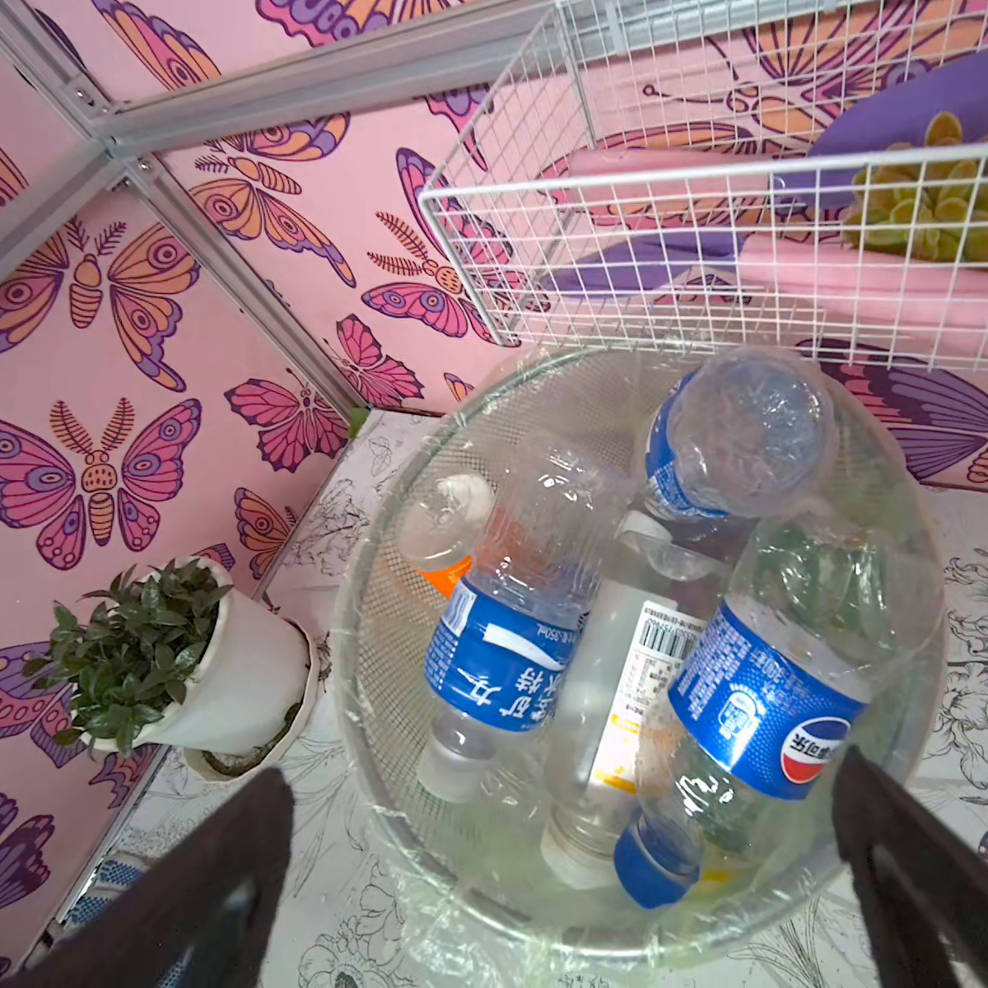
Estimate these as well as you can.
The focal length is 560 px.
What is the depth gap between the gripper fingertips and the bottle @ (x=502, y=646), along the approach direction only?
4.7 inches.
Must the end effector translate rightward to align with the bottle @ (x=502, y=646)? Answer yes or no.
No.
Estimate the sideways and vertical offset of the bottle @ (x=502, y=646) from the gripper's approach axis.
Left: 1.1 inches and down: 3.0 inches.
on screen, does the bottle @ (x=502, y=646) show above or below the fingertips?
Above.
